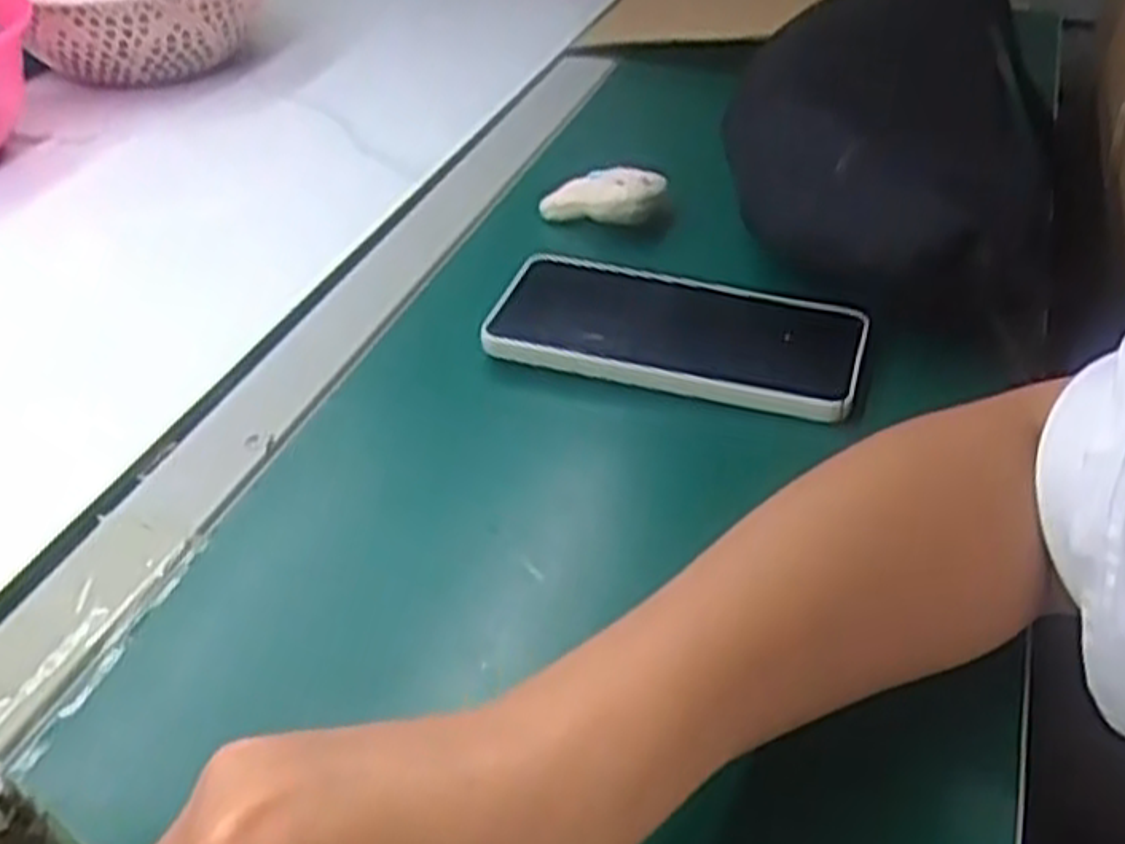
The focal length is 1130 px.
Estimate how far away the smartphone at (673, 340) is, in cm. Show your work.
Edges: (496, 303), (862, 371)
Real span across the line of sight: about 17.2 cm
Apparent span = sqrt((862 - 496)^2 + (371 - 303)^2) = 372 px
Distance = focal length * real span / apparent span = 1130 * 17.2 / 372 = 52.2 cm
